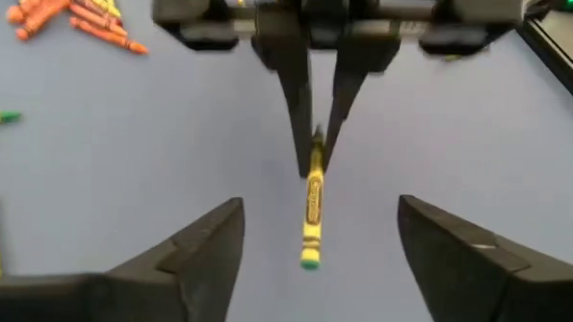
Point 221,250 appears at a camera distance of 8.2 centimetres.
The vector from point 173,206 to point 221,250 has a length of 15.9 centimetres.
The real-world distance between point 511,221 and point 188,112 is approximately 28.8 centimetres.
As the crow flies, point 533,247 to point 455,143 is 10.7 centimetres.
